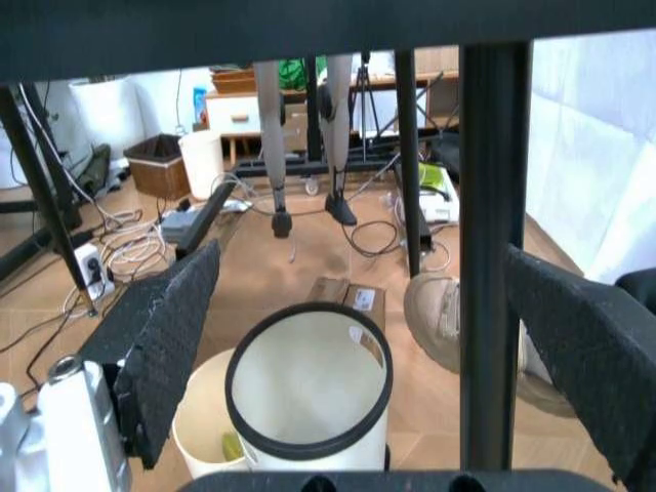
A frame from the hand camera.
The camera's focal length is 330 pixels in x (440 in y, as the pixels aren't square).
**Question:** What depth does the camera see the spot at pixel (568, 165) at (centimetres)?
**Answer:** 120 centimetres.

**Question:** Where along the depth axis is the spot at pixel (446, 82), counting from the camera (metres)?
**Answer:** 2.13 metres.

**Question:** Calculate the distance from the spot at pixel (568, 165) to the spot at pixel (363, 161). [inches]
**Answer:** 40 inches.

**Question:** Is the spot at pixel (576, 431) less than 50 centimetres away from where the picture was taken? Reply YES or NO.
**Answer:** NO.

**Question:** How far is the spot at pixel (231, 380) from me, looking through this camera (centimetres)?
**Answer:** 45 centimetres.

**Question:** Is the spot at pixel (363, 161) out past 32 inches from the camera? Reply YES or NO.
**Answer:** YES.

